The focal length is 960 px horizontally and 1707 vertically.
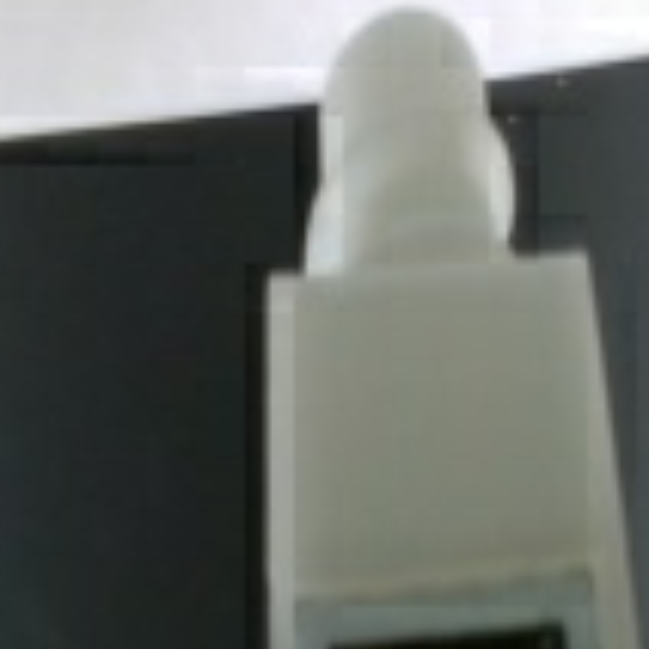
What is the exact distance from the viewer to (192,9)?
0.576 ft

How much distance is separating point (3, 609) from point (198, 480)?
0.067 m

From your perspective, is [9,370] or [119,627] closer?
[9,370]

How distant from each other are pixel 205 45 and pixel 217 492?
11.5 cm

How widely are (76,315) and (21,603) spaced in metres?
0.074

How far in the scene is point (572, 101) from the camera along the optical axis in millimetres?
226

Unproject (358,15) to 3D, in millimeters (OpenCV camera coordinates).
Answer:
(6, -31, 177)

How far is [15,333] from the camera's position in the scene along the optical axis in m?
0.249

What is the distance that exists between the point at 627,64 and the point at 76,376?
14.4 centimetres

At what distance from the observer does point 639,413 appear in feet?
0.896

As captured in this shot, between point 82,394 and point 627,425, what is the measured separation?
0.152 meters

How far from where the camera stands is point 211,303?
24.7cm

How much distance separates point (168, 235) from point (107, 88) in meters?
0.057

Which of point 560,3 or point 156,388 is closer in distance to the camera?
point 560,3

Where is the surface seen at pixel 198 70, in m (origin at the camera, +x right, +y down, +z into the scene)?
(-0.023, -0.026, 0.180)

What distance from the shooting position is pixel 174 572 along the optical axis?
293 millimetres

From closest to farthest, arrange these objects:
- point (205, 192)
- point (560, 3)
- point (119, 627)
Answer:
point (560, 3)
point (205, 192)
point (119, 627)

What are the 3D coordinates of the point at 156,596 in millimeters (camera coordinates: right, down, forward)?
(-51, 47, 297)

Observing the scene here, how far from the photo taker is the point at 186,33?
17.7 centimetres

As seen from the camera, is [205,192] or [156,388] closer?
[205,192]

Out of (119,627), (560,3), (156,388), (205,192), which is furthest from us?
(119,627)

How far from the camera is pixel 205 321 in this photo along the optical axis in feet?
0.821

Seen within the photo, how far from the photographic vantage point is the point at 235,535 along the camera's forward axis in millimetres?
287
